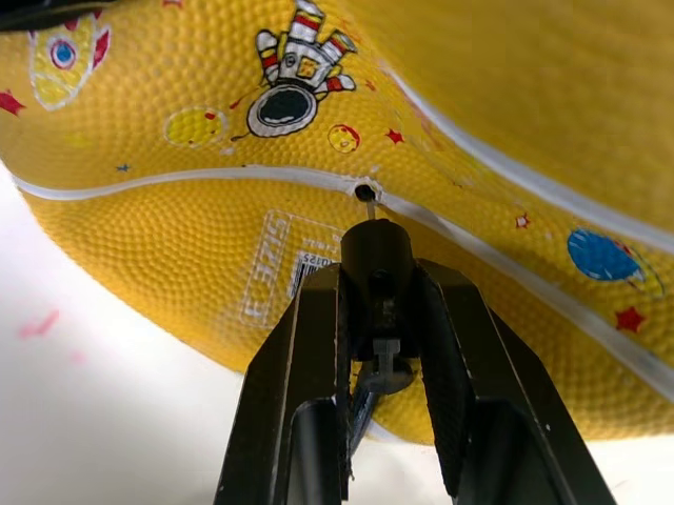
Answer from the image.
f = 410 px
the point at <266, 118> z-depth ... 10.2 cm
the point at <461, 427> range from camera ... 6.3 cm
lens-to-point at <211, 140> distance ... 10.2 cm
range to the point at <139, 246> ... 11.3 cm
